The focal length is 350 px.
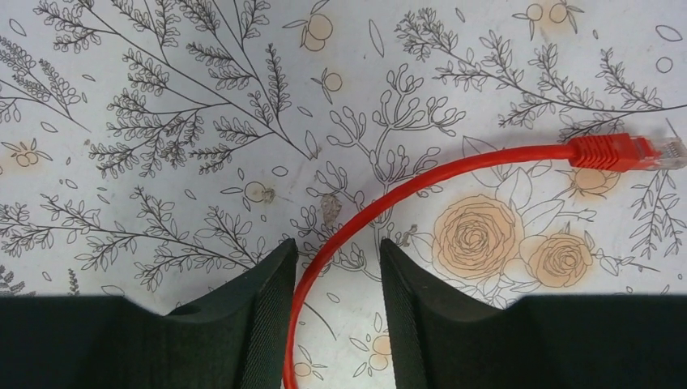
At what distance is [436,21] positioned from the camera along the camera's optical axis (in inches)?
5.04

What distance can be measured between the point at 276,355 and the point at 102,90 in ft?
0.394

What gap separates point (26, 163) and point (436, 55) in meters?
0.170

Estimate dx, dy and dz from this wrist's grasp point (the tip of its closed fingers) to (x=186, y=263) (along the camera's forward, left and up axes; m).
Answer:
(0.003, 0.067, -0.010)

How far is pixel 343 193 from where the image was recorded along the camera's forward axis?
14.4 cm

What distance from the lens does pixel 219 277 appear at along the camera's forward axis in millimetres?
154

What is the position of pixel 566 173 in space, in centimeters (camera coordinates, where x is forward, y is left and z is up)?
(14.2, -9.1, 1.0)

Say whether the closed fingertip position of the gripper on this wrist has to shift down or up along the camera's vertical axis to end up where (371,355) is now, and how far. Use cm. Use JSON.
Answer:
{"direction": "down", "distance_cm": 5.5}

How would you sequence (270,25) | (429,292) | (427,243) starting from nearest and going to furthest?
(429,292)
(270,25)
(427,243)

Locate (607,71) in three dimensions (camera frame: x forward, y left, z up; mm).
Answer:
(133, -101, 49)

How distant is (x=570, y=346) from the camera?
0.032 meters

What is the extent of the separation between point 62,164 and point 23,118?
2.2 centimetres

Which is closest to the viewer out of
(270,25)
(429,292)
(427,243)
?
(429,292)

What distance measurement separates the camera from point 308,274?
0.150 meters

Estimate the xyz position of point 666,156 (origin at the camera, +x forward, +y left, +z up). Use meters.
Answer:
(0.133, -0.124, 0.016)

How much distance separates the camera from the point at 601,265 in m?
0.153

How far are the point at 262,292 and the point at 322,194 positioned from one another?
64mm

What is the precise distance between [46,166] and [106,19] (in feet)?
0.212

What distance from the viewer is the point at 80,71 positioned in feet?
0.434

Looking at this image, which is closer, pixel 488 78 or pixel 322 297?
pixel 488 78

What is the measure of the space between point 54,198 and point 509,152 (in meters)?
0.187

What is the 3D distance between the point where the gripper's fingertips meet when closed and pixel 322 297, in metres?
0.028

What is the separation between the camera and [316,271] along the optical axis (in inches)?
5.89

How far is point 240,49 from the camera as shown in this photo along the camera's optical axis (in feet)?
0.427

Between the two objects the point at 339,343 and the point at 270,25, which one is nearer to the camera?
the point at 270,25

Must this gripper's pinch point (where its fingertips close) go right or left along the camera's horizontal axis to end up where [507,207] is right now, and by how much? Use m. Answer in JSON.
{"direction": "right", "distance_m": 0.070}

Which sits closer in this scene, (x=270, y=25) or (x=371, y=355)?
(x=270, y=25)
